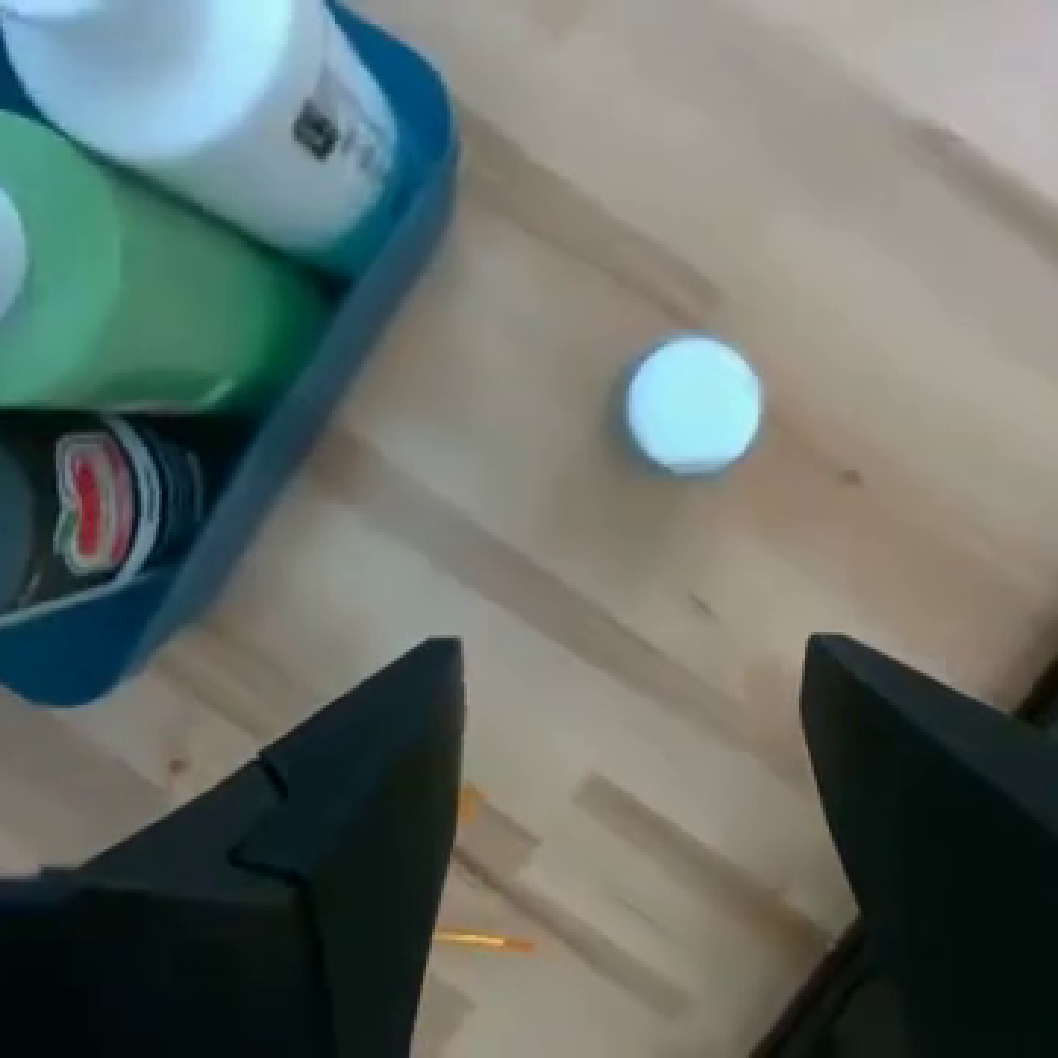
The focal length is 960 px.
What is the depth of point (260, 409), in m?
0.257
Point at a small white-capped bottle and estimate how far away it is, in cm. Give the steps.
Position in the image: (689, 404)
Endpoints: (644, 357), (735, 460)
Span in pixels = √((735 − 644)² + (460 − 357)²) = 137 px
True span ≈ 2.8 cm
Depth = focal length × true span ÷ span in pixels = 960 × 2.8 ÷ 137 = 19.6 cm
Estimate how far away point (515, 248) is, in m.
0.290
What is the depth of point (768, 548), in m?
0.293
